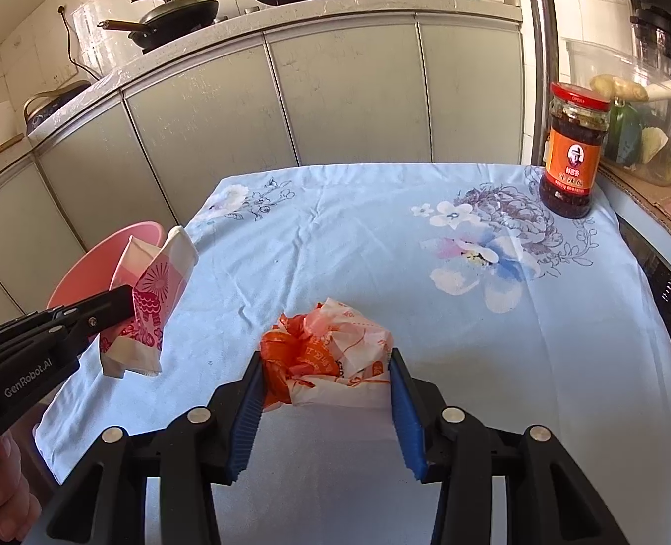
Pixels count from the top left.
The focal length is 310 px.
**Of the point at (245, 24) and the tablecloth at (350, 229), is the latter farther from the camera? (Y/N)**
N

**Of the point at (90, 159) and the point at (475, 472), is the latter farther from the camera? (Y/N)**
N

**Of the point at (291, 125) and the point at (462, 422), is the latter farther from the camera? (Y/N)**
N

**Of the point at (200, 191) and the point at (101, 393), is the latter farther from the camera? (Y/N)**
N

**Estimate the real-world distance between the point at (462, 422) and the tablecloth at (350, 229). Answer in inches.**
9.3 inches

